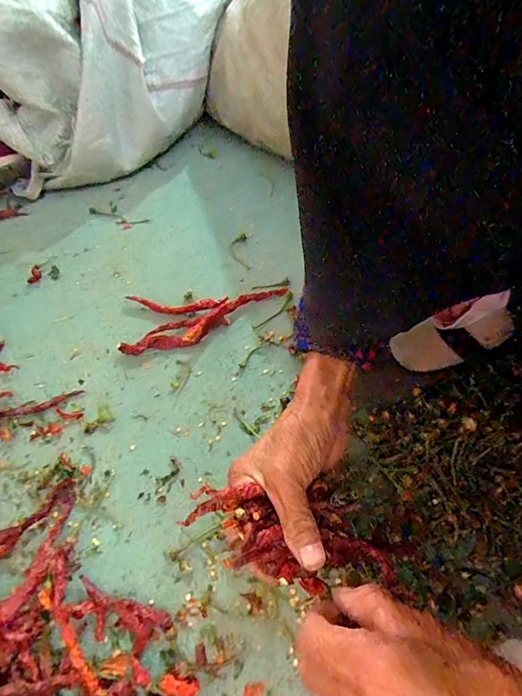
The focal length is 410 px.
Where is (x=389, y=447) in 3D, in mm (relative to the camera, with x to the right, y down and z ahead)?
(116, 90, 371)

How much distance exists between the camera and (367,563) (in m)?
0.329

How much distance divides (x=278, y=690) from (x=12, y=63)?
0.752 metres

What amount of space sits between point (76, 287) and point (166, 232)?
0.476 ft

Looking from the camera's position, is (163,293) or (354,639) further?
(163,293)

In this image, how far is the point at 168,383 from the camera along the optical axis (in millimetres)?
434

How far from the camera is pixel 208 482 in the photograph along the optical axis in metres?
0.371

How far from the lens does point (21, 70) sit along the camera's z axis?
0.552 meters

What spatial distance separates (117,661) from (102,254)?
450mm

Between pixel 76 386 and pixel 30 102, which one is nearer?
pixel 76 386

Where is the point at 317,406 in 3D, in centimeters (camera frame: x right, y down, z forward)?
(3.8, 4.0, 27.9)

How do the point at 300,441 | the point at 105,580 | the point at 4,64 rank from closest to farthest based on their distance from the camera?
the point at 300,441
the point at 105,580
the point at 4,64

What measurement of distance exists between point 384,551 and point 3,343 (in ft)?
1.490

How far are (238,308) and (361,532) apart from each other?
266 millimetres

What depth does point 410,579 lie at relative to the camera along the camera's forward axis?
31.8 cm

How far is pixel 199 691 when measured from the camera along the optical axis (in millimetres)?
288

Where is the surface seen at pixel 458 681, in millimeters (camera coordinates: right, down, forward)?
(81, 137, 169)

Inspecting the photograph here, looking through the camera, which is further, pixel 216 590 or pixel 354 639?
pixel 216 590

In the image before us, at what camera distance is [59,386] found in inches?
17.27

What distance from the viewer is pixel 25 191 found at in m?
0.620

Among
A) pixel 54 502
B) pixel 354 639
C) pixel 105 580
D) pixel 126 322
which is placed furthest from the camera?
pixel 126 322

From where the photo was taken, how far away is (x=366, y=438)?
38.0cm

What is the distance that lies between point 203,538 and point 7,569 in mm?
163
